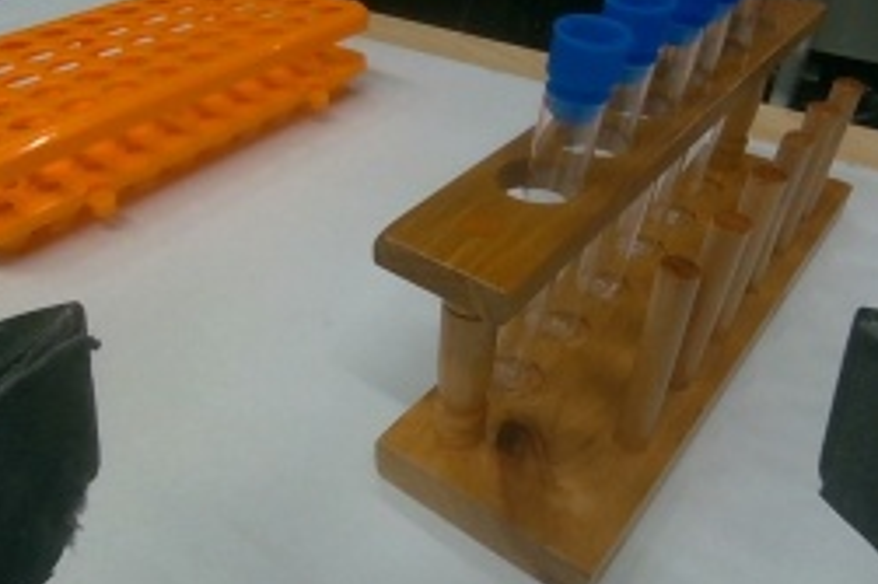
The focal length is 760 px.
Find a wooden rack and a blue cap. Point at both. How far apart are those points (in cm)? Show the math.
Wooden rack: pixel (536, 463), depth: about 20.6 cm
Blue cap: pixel (589, 40), depth: about 16.5 cm
Offset in the image plane: about 10.1 cm
Depth offset = 20.6 - 16.5 = 4.1 cm
Straight-line distance = sqrt(offset in the image plane^2 + depth offset^2) = sqrt(10.1^2 + 4.1^2) = 10.9 cm
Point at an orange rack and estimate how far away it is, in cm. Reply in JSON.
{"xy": [43, 124], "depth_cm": 30.3}
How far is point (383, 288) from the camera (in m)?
0.294
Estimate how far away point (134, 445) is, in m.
0.233
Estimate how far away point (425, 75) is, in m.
0.461
